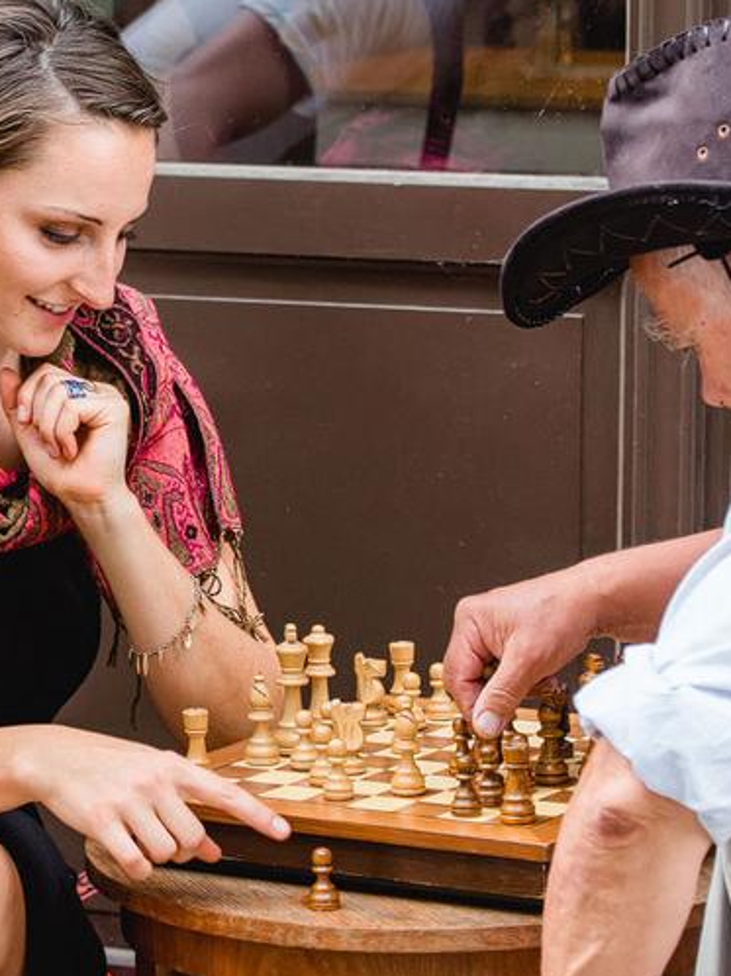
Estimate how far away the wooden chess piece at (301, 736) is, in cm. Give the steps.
Edge pixels: (307, 710), (300, 771)
Real span ≈ 6.9 cm
Span in the image = √((307 − 300)² + (771 − 710)²) = 61 px
Focal length ≈ 2500 px
Distance = focal length × real span ÷ span in the image = 2500 × 6.9 ÷ 61 = 282.8 cm
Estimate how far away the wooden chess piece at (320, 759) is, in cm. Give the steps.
Edge pixels: (321, 718), (318, 790)
Real span ≈ 8.0 cm
Span in the image = √((321 − 318)² + (790 − 718)²) = 72 px
Distance = focal length × real span ÷ span in the image = 2500 × 8.0 ÷ 72 = 277.8 cm
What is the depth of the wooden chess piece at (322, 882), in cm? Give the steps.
Edge pixels: (326, 846), (321, 911)
Real span ≈ 6.6 cm
Span in the image = √((326 − 321)² + (911 − 846)²) = 65 px
Distance = focal length × real span ÷ span in the image = 2500 × 6.6 ÷ 65 = 253.8 cm
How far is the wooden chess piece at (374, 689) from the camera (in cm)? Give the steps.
Edge pixels: (371, 656), (373, 732)
Real span ≈ 9.0 cm
Span in the image = √((373 − 371)² + (732 − 656)²) = 76 px
Distance = focal length × real span ÷ span in the image = 2500 × 9.0 ÷ 76 = 296.1 cm
